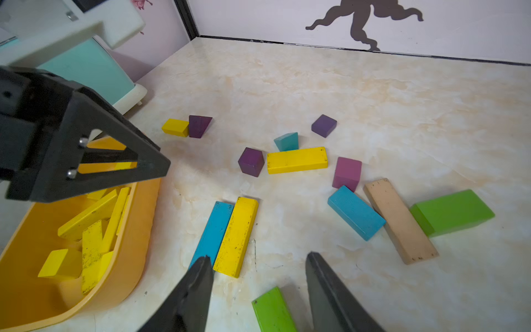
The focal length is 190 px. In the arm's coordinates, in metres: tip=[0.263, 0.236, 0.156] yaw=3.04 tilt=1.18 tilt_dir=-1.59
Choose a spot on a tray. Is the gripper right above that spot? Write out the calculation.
Tray: at (129, 244)
Where the gripper would land: (282, 296)
Error right in the image ≈ -0.175 m
Error up in the image ≈ 0.048 m
Image right, in the arm's axes = (cos(yaw), sin(yaw)) = (cos(3.04), sin(3.04)) = (-0.995, 0.101)
Image up, in the arm's axes = (-sin(yaw), cos(yaw)) = (-0.101, -0.995)
Move = error right * image right + error up * image up = -0.175 * (-0.995, 0.101) + 0.048 * (-0.101, -0.995) = (0.169, -0.065) m
New position = tip + move = (0.263, 0.236) + (0.169, -0.065) = (0.432, 0.171) m
Distance to move = sqrt(0.169^2 + (-0.065)^2) = 0.181 m
Lined up (within 0.02 m)? 0.181 >= 0.02, so no
